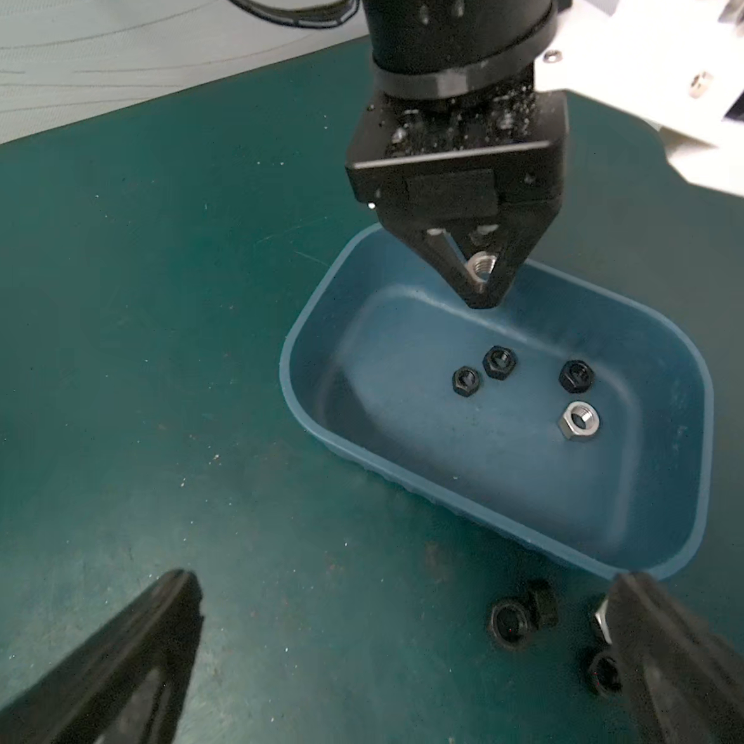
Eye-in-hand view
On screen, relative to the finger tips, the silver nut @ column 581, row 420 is higher.
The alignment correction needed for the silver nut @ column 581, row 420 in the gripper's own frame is 13.6cm to the right and 9.4cm down.
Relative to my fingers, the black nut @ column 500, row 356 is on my right.
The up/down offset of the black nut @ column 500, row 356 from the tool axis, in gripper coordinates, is 6.1cm down.
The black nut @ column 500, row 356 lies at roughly 33.2cm from the camera.
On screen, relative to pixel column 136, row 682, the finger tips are higher.
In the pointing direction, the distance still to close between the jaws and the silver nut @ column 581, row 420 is 20.2cm.
